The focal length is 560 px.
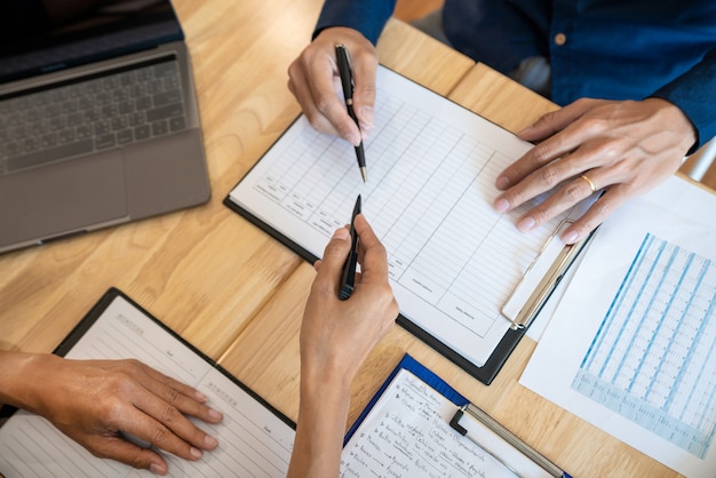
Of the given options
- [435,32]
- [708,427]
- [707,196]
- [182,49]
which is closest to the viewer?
[708,427]

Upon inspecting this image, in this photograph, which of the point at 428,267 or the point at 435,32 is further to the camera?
the point at 435,32

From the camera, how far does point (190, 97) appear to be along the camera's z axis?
0.90 metres

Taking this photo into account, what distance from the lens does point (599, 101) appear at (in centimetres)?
80

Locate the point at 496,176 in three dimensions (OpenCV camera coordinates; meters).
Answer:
(0.20, -0.09, 0.79)

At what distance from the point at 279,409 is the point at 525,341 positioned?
325mm

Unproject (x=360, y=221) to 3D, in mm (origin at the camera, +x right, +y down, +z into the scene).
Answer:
(3, -21, 664)

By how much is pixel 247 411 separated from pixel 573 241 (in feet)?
1.56

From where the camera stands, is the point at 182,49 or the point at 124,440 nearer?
the point at 124,440

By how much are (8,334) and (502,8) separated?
100 cm

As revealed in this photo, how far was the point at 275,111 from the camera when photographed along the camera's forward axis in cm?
90

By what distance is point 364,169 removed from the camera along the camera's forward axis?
2.60ft

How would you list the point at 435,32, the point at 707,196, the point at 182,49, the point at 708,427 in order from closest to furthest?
the point at 708,427
the point at 707,196
the point at 182,49
the point at 435,32

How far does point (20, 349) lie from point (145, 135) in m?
0.36

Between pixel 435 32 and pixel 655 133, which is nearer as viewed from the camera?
pixel 655 133

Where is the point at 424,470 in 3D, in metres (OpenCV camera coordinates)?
(0.08, 0.27, 0.65)

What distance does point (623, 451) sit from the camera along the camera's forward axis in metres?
0.65

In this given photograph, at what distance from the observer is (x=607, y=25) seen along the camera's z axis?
931mm

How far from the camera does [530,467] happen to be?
0.65 metres

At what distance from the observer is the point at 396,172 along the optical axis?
81cm

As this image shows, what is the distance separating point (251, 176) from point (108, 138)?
0.83ft

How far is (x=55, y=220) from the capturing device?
0.83 metres

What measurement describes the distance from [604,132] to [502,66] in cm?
36
